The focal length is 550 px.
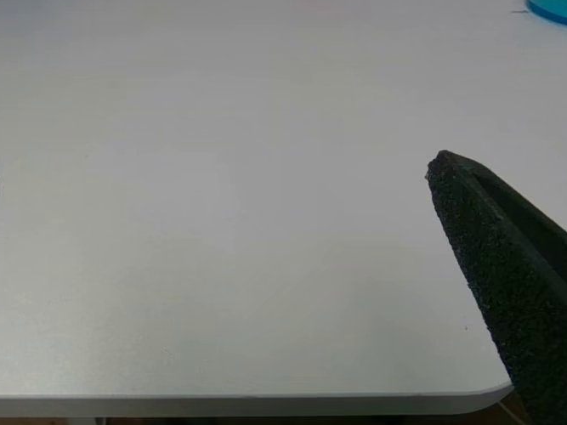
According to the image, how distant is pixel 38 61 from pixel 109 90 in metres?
0.07

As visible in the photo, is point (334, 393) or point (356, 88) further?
point (356, 88)

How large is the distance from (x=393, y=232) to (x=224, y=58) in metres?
0.19

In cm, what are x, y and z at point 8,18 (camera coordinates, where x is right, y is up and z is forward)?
(-22.6, 16.1, 41.4)

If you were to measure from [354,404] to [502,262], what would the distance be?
0.14 meters

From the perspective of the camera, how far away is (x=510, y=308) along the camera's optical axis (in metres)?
0.10

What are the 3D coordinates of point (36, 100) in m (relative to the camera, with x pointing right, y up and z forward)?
(-0.164, 0.075, 0.340)

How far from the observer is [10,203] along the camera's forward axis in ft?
0.90

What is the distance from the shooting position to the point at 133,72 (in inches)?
14.66

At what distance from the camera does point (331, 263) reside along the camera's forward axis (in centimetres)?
27.5

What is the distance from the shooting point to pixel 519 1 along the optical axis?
0.50m

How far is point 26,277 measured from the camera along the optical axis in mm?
245

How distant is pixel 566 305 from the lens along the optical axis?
89mm

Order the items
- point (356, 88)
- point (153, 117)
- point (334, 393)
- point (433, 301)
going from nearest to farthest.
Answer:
point (334, 393) → point (433, 301) → point (153, 117) → point (356, 88)

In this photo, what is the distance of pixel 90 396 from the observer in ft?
0.69

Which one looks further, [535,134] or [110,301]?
[535,134]

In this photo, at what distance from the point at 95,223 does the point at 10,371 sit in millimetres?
87

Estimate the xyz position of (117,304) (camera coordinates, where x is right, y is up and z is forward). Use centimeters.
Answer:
(-7.5, -4.2, 24.2)

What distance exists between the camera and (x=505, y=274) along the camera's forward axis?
104 mm

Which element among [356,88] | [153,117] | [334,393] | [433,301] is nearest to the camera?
[334,393]

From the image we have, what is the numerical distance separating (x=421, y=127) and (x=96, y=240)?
211 mm

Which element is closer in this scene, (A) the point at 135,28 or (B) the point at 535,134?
(B) the point at 535,134

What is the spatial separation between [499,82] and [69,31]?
0.32 metres
